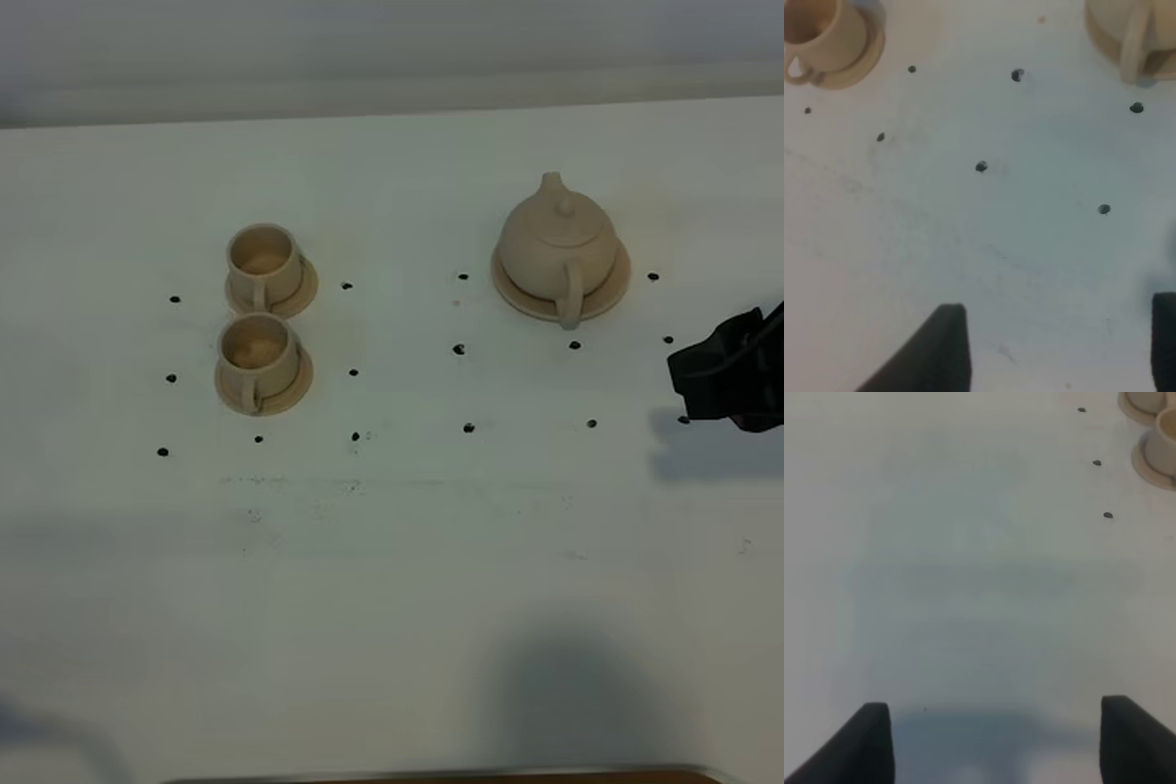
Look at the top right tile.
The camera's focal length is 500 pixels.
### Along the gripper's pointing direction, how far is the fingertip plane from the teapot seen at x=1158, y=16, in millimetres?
193

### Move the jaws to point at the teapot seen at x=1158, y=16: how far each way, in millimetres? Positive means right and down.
[70, -59]

